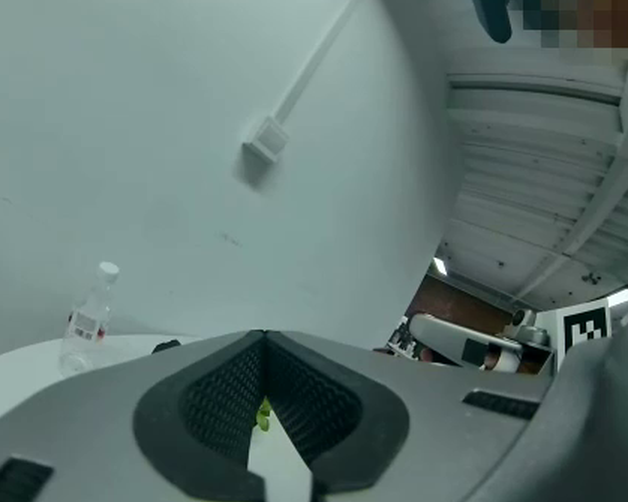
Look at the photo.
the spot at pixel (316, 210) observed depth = 74 centimetres
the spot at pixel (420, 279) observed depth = 199 centimetres
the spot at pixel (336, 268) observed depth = 96 centimetres
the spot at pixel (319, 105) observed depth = 59 centimetres
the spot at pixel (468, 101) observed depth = 120 centimetres
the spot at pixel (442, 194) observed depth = 166 centimetres
